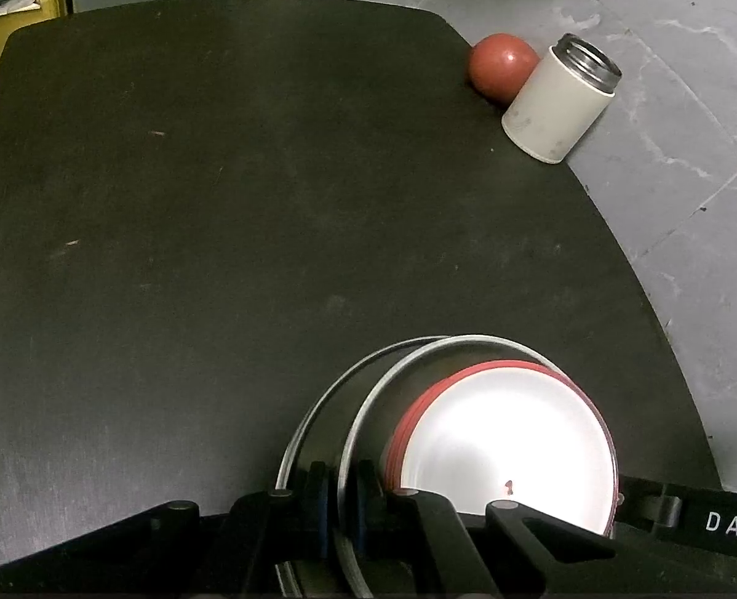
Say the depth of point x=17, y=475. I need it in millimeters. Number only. 147
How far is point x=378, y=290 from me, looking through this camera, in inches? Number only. 9.8
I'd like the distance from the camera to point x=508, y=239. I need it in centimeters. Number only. 30.4
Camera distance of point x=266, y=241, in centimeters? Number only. 24.5
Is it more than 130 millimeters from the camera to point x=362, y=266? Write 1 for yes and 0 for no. 1
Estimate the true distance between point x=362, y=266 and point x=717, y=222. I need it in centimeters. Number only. 26.3
